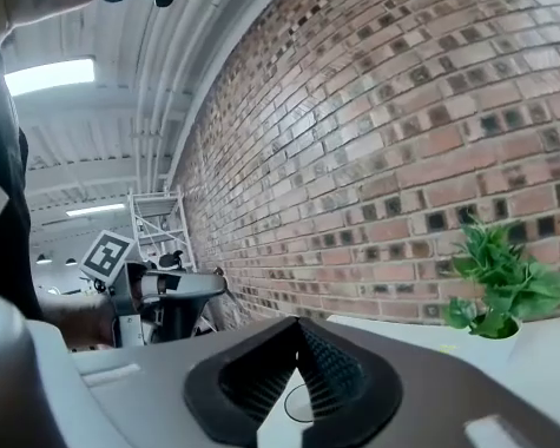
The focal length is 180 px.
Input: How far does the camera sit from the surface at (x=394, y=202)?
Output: Somewhere near 408 millimeters.
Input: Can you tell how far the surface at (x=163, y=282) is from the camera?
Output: The camera is 201 millimeters from the surface at (x=163, y=282).
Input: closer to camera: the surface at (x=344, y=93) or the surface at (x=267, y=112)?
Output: That's the surface at (x=344, y=93).
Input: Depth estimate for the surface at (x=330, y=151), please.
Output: It's roughly 533 millimeters from the lens.
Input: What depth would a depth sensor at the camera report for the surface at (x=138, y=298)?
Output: Somewhere near 188 millimeters.
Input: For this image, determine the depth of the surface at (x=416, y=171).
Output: It's about 353 millimeters away.
